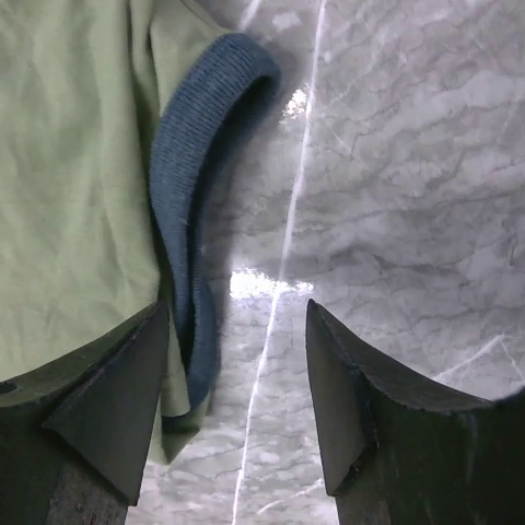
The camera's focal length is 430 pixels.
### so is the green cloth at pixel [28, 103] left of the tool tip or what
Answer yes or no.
yes

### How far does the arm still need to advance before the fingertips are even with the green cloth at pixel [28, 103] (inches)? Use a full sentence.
Depth-wise, along the approach, the green cloth at pixel [28, 103] lies in front of the fingers by 2.4 inches.

